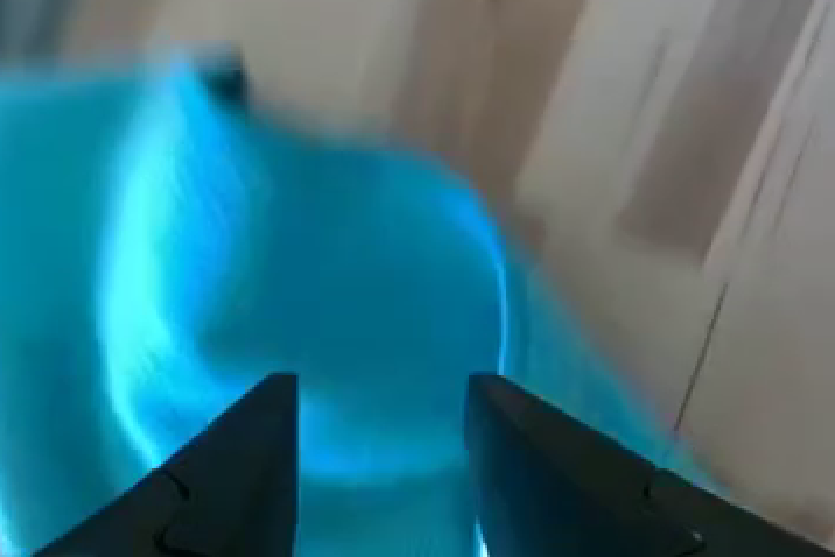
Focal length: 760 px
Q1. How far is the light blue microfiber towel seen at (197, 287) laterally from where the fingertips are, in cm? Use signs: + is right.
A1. -4

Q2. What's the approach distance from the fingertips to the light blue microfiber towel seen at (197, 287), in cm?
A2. 4

